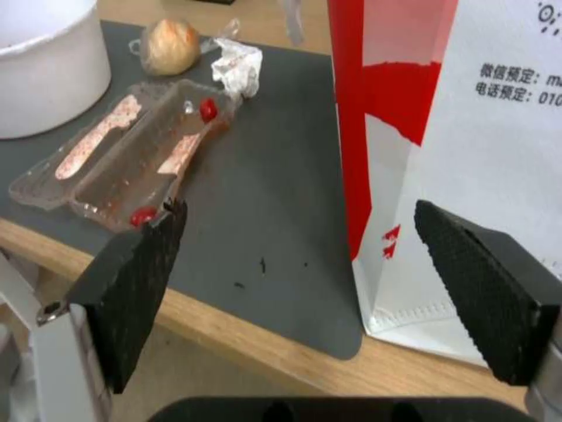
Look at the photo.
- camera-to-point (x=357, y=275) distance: 23.8cm.
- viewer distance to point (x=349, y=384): 21.3cm.
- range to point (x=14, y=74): 33.5cm.
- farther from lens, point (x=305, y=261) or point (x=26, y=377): Point (x=305, y=261).
